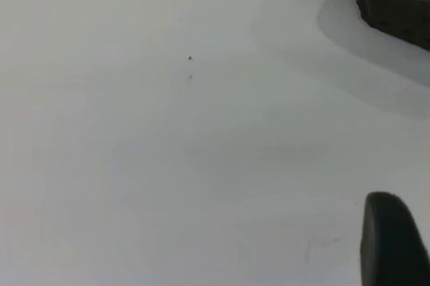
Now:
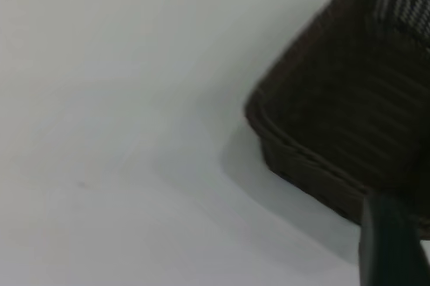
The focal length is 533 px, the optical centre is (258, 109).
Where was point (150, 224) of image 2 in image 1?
[255, 87]
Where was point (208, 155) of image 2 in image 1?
[303, 19]
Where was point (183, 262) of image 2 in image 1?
[291, 117]
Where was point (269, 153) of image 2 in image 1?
[365, 2]
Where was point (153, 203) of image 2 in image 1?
[255, 68]
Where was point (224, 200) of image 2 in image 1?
[325, 59]
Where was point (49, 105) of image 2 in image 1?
out of view
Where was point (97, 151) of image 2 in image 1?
[196, 27]
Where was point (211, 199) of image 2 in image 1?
[311, 59]
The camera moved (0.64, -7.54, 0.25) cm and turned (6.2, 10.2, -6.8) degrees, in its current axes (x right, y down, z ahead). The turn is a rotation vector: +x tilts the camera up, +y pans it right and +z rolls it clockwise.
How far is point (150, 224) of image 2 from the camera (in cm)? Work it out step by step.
Match in image 1: (255, 87)
Lens distortion: small
Without the rotation = (255, 87) rotated by (-6.2, -10.2, 6.8) degrees = (158, 139)
Disparity in y = 139 - 224 = -85 px
Pixels from centre = 139 - 109 = 30 px
Depth = (focal length * move down - pixels from centre * move ahead) / disparity = (533 * (-7.54) - 30 * 0.25) / (-85) = (-4018.82 - 7.5) / (-85) = -4026.32 / (-85) = 47.4 cm
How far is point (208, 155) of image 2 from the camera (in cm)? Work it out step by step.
Match in image 1: (303, 19)
Lens distortion: small
Without the rotation = (303, 19) rotated by (-6.2, -10.2, 6.8) degrees = (215, 78)
Disparity in y = 78 - 155 = -77 px
Pixels from centre = 78 - 109 = -31 px
Depth = (focal length * move down - pixels from centre * move ahead) / disparity = (533 * (-7.54) - (-31) * 0.25) / (-77) = (-4018.82 - (-7.75)) / (-77) = -4011.07 / (-77) = 52.1 cm
